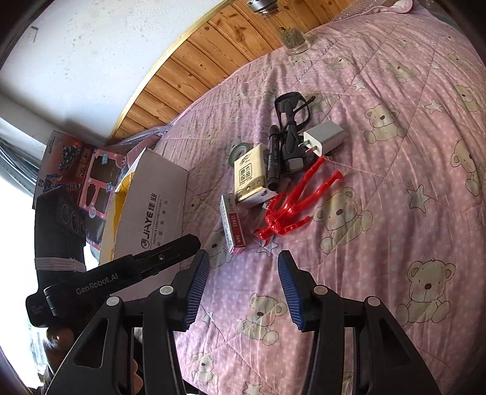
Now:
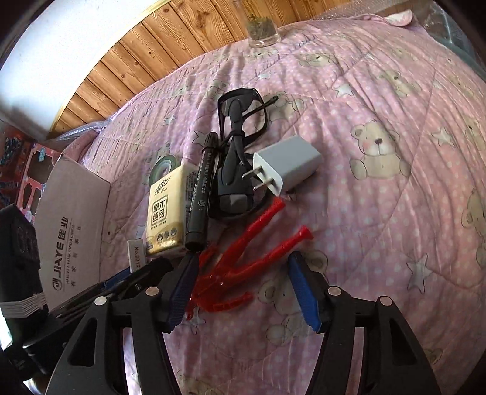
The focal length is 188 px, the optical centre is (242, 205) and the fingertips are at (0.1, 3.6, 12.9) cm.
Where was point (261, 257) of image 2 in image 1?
[313, 193]
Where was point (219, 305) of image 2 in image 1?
[288, 227]
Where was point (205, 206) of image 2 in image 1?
[277, 165]
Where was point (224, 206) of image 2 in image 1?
[288, 166]
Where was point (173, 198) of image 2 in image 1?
[256, 163]
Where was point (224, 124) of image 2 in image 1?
[281, 118]
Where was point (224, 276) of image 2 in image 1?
[291, 207]
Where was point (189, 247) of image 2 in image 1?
[271, 188]
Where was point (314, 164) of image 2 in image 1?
[341, 136]
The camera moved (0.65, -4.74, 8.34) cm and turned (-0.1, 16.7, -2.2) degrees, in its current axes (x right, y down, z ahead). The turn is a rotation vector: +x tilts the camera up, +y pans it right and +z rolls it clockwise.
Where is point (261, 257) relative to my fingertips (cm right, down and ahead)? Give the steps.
In image 1: (313, 193)
Lens distortion: small
With the camera's turn undone = (313, 193) rotated by (0.1, -16.7, 2.2) degrees = (256, 195)
Disparity in y = 195 - 257 = -62 px
Pixels from centre = 195 - 205 = -10 px
Depth = (focal length · move down - pixels from centre · move ahead) / disparity = (188 · (-4.74) - (-10) · 8.34) / (-62) = (-891.12 - (-83.4)) / (-62) = -807.72 / (-62) = 13.0 cm
Right of the camera = (x - centre x) · depth / focal length = (261 - 242) · 13.0 / 188 = 1.3 cm
Down from the camera = (y - centre y) · depth / focal length = (257 - 205) · 13.0 / 188 = 3.6 cm
From the fingertips = (right, down, depth) - fingertips = (1.3, 3.6, 13.0) - (0.1, 3.6, 12.9) = (1.2, 0.0, 0.1) cm
Would the fingertips close on that exact spot? yes
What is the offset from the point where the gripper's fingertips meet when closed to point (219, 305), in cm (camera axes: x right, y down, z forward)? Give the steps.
In image 1: (288, 227)
Lens distortion: too large to triangulate
Depth by eye ≈ 12.0 cm
Right of the camera ≈ -1.7 cm
Down from the camera ≈ 7.2 cm
From the fingertips = (right, down, depth) - fingertips = (-1.7, 7.2, 12.0) - (0.1, 3.6, 12.9) = (-1.8, 3.6, -0.9) cm
Would the fingertips close on that exact spot? no
